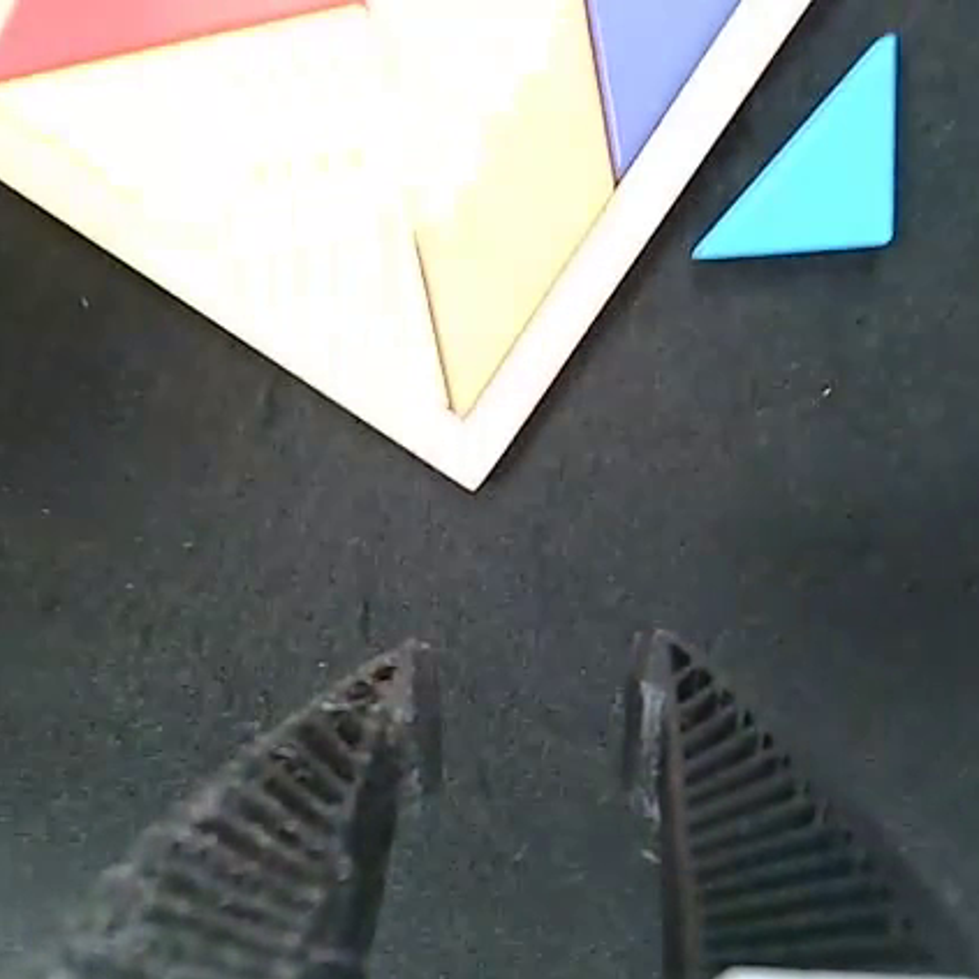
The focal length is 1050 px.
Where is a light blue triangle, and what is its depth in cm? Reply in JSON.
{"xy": [827, 174], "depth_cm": 18.3}
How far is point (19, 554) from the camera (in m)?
0.21
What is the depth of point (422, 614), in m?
0.21
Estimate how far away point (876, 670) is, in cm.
21.5
